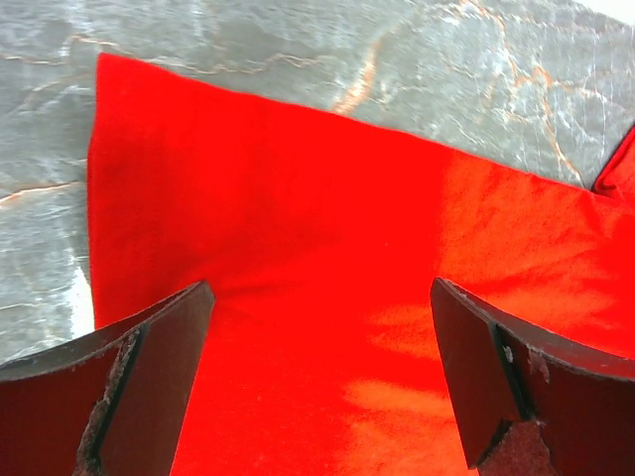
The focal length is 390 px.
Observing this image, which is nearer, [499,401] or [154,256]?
[499,401]

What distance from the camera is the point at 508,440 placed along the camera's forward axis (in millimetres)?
85

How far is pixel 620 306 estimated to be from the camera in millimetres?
244

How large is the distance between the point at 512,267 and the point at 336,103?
12.8 cm

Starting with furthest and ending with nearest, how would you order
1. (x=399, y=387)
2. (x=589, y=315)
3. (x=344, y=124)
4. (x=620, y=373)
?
(x=589, y=315), (x=399, y=387), (x=344, y=124), (x=620, y=373)

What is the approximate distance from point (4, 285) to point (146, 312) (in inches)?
2.45

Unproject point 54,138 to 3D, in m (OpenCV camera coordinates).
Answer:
(-0.089, -0.033, 0.127)

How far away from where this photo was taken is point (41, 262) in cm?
13.1

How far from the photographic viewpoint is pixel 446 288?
0.420 ft

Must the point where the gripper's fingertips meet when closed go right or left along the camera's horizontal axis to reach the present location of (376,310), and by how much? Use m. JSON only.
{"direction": "right", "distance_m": 0.027}

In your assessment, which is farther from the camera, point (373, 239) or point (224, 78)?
point (373, 239)

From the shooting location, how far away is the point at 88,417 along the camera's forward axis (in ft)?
0.235

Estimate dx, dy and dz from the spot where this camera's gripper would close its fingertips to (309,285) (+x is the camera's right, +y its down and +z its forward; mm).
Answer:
(-4, 1, 19)

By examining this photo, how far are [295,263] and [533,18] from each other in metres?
0.167

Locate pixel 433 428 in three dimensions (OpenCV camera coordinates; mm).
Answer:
(58, 100, 204)

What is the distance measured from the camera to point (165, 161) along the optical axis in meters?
0.139

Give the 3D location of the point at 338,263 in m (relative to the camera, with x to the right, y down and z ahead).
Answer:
(0.007, 0.010, 0.170)

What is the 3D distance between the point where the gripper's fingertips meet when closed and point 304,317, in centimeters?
2.7

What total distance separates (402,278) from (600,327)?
6.05 inches

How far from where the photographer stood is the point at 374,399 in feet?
0.618

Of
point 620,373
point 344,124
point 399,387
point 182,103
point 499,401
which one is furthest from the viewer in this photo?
point 399,387

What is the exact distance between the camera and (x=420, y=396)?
196mm

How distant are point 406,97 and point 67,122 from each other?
0.131 metres

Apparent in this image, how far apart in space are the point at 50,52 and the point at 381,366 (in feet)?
0.587

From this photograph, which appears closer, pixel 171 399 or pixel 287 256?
pixel 171 399

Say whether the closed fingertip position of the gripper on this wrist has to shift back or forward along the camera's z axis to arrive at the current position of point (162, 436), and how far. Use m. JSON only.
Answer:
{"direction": "back", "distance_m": 0.046}

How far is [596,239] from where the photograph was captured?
224 mm
